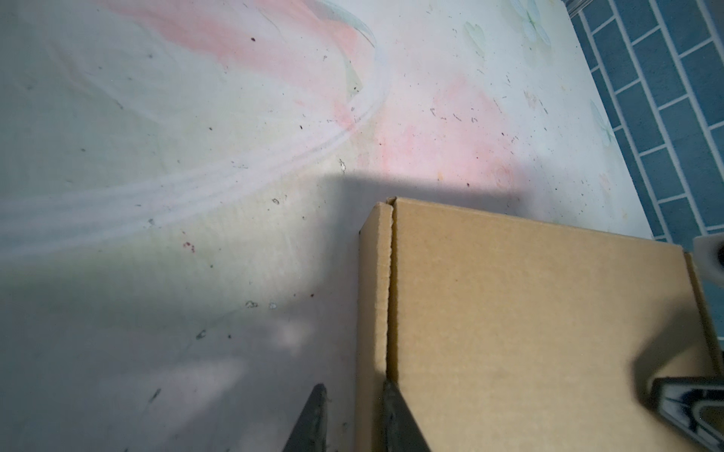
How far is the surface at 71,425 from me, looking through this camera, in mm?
81 mm
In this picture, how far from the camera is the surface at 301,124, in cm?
14.7 cm
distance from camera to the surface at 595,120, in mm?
434 mm
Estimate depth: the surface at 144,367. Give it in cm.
9.2 cm
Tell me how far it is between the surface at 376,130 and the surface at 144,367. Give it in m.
0.170 m
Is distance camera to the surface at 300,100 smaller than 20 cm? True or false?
true
